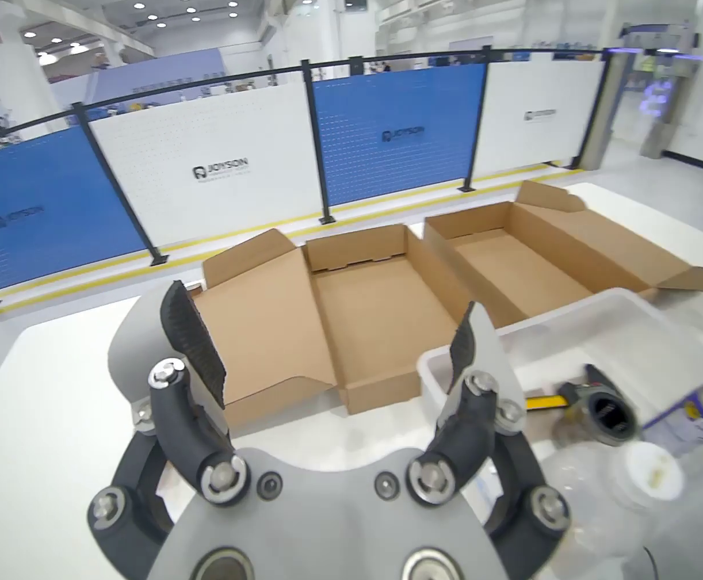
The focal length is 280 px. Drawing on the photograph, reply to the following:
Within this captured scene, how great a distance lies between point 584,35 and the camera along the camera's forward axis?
3.334 m

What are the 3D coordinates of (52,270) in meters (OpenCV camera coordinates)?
(-2.485, -0.163, 2.026)

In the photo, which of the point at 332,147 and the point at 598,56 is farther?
the point at 598,56

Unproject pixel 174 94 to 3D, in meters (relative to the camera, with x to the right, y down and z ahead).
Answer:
(-1.179, -1.308, 1.714)

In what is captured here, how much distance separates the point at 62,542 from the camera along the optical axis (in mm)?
237

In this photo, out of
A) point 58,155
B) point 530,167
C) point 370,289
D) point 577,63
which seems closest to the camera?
point 370,289

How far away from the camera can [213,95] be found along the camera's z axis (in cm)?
177.4

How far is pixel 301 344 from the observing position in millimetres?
356

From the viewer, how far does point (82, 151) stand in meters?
1.678

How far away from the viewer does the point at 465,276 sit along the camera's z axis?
0.479 metres

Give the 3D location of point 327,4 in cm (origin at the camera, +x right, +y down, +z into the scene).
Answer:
(-19.0, -231.8, 210.3)

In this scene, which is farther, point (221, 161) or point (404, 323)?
point (221, 161)

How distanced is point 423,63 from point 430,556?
2.801 m

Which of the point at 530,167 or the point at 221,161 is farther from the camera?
the point at 530,167

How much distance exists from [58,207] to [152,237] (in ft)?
2.138

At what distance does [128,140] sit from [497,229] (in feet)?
7.681

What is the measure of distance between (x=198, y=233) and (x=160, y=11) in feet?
6.741

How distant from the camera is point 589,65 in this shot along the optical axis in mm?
2635

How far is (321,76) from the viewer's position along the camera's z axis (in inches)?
75.95

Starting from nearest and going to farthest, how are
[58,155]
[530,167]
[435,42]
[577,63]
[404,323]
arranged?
[404,323], [58,155], [435,42], [577,63], [530,167]

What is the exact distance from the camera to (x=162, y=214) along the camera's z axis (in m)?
2.084

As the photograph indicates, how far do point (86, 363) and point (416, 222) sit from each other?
2.370m

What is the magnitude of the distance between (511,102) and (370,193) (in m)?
1.619
